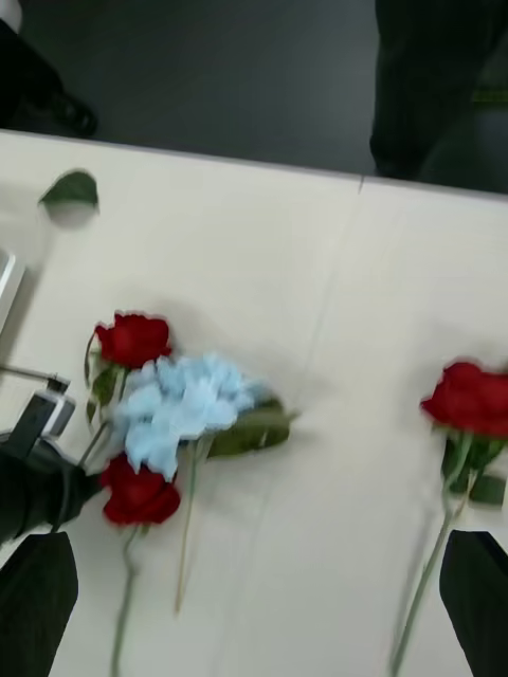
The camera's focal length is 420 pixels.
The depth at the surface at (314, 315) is 475 mm.
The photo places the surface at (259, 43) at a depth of 1403 mm.
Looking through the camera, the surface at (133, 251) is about 565 mm away.
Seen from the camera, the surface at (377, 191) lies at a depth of 478 mm.
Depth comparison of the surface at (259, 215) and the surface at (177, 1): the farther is the surface at (177, 1).
